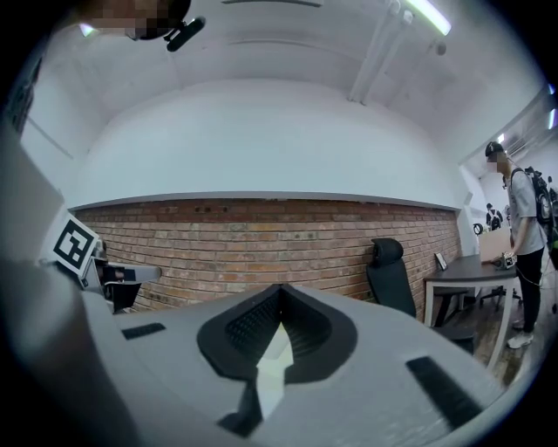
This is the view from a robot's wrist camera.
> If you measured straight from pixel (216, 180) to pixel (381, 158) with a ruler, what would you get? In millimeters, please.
1267mm
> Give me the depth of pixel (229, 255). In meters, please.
Maybe 0.708m.
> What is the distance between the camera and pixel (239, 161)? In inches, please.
About 28.9in.
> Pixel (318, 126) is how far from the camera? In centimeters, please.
Approximately 90.8cm.
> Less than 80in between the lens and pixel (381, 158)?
yes
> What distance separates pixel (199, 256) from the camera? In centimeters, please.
The camera is 68.4cm from pixel (199, 256).
